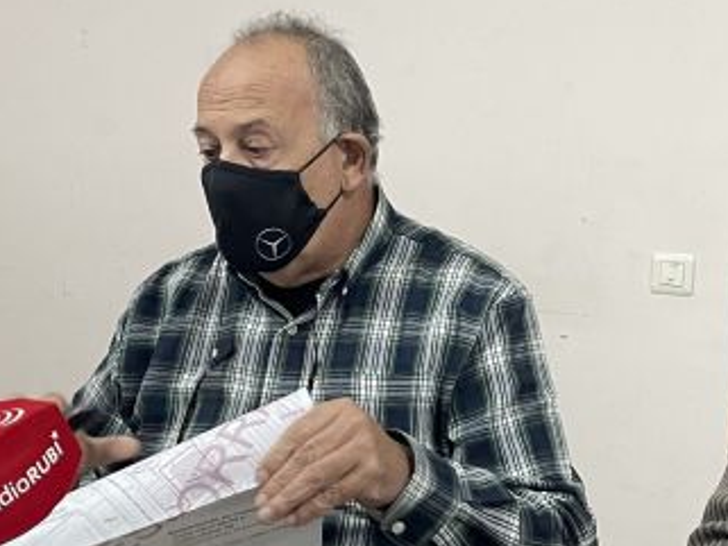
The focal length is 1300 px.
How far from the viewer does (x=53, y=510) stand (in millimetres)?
1025

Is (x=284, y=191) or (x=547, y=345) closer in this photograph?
(x=284, y=191)

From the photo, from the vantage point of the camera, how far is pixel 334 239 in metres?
1.58

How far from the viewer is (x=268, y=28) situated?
1.59 m

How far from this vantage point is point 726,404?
8.77 feet

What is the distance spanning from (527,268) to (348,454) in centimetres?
172

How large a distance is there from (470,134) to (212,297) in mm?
1285

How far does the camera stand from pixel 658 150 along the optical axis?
270cm

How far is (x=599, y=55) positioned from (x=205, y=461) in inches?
74.8

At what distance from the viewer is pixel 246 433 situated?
106cm

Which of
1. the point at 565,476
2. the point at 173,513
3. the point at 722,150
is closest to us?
the point at 173,513

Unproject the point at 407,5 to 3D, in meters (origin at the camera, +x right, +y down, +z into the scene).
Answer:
(0.10, -0.59, 2.89)

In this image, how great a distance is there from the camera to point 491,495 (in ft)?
4.63

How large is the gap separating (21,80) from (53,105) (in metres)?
0.11

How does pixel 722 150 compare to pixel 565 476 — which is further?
pixel 722 150

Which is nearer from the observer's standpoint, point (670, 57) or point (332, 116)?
point (332, 116)

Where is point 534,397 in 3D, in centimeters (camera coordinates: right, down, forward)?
(20, 14, 150)

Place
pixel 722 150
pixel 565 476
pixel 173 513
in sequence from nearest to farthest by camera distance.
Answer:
pixel 173 513 → pixel 565 476 → pixel 722 150

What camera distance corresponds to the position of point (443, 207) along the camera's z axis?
2900mm

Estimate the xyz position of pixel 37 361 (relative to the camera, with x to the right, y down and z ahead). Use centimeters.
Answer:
(-78, 21, 331)

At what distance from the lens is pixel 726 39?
2631 mm

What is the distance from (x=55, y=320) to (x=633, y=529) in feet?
4.86

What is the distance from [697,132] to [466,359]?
1343mm
